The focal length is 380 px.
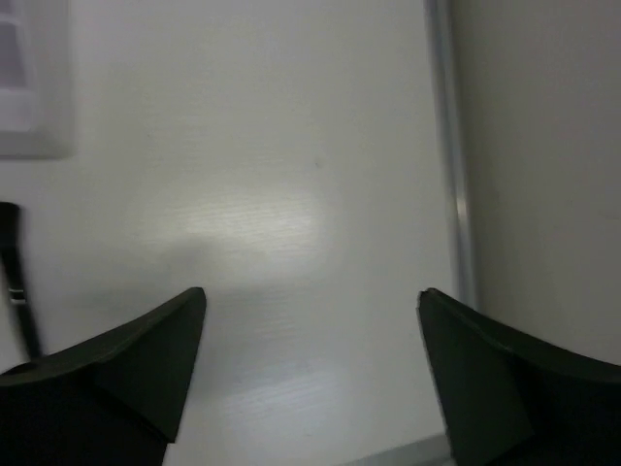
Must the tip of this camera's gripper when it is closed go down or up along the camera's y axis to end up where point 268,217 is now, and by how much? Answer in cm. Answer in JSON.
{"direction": "up", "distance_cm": 3.8}

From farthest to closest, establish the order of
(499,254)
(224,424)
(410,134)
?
(499,254), (410,134), (224,424)

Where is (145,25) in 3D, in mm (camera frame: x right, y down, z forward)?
(-131, -161, 286)

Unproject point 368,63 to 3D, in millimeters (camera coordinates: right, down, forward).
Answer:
(45, -156, 341)

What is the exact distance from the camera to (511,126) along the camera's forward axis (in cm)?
36.8

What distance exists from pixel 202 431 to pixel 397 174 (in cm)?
26.9

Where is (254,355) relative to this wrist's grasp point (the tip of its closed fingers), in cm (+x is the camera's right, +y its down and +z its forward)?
(-4.8, 7.3, 15.7)

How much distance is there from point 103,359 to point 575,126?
0.361m

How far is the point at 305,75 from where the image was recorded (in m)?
0.323

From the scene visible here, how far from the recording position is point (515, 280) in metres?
0.383

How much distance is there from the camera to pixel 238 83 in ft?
1.005

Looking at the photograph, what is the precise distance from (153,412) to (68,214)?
0.737 feet

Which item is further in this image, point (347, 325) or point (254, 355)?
point (347, 325)

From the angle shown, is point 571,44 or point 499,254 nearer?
point 571,44

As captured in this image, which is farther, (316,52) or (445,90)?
(445,90)

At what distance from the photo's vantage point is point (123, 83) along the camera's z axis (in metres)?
0.282

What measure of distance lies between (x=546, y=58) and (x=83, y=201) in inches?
15.40

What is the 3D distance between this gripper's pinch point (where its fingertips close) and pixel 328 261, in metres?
0.178

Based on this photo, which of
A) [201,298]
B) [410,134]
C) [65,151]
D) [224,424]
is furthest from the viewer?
[410,134]

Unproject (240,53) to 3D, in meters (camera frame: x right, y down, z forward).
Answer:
(-0.063, -0.149, 0.307)

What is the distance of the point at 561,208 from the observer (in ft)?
1.076

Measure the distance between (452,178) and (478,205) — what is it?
0.142ft

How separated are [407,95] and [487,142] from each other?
0.102m

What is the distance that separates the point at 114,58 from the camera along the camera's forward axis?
28.0 centimetres

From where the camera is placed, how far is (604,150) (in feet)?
0.945

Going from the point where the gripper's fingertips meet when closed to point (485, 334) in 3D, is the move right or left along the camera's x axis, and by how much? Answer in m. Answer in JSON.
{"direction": "right", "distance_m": 0.044}

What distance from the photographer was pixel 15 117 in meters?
0.259
